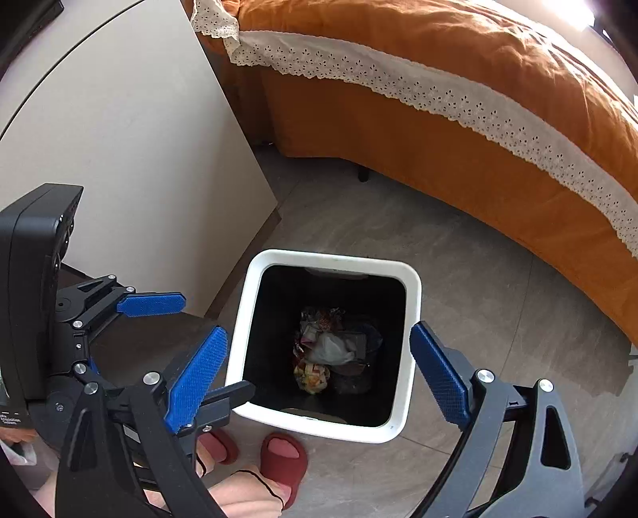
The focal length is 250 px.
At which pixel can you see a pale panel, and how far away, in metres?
(120, 159), 0.206 metres

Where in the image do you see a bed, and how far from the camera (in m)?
(459, 132), 0.304 m

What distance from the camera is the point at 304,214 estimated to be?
0.677 meters

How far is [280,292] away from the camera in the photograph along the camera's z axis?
1.232ft

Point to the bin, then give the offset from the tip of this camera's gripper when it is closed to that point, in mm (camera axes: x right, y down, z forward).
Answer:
[411,303], offset (104, 11, 131)

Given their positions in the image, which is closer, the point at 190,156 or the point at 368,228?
the point at 190,156

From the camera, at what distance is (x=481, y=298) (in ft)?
1.698

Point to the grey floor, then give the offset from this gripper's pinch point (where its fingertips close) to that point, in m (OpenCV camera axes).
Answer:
(479, 279), offset (0.415, 0.009, 0.406)

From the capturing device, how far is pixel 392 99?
1.052 feet

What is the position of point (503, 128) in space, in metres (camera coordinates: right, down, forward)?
(0.269, -0.195, 0.239)

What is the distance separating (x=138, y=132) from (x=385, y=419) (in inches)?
17.89

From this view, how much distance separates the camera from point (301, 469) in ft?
1.343

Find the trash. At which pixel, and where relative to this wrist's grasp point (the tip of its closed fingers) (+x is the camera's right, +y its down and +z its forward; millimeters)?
[331,351], offset (22, 120, 280)

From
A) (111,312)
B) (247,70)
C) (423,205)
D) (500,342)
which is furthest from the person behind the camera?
(423,205)

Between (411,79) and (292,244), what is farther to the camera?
(292,244)

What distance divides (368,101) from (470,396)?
438mm

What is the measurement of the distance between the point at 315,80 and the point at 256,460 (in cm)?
84.0

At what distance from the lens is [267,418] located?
23.3 centimetres

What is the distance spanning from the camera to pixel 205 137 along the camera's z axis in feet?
1.024

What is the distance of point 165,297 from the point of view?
0.545 ft

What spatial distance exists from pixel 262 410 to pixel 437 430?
448mm

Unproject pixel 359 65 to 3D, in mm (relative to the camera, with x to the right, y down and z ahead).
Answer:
(63, -302, 283)
